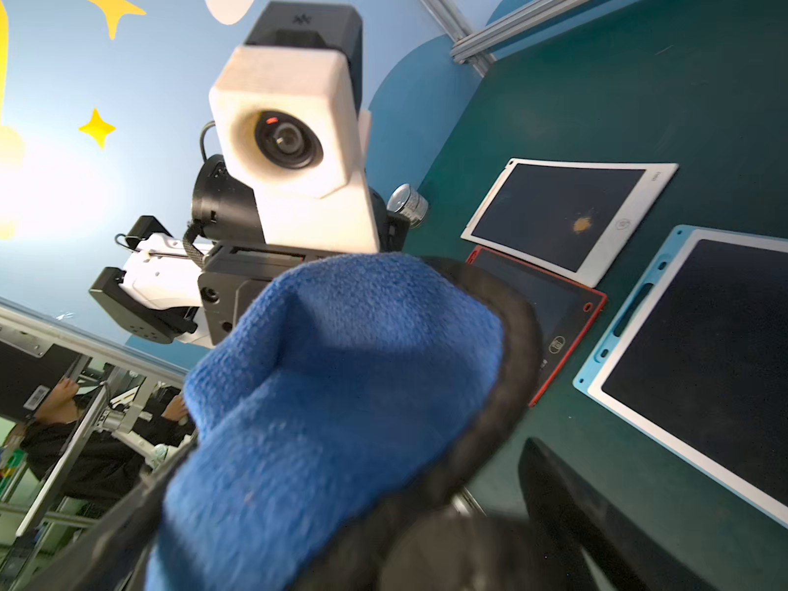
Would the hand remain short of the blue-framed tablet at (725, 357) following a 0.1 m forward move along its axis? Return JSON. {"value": true}
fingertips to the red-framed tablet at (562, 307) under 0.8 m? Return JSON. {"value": true}
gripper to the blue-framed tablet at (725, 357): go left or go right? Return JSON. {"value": "right"}
